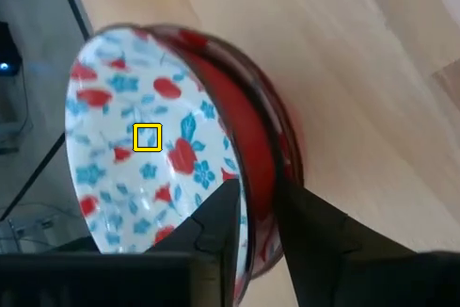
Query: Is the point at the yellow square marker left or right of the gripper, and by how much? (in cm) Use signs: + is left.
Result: 5.5
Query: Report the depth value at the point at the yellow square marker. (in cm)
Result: 16.0
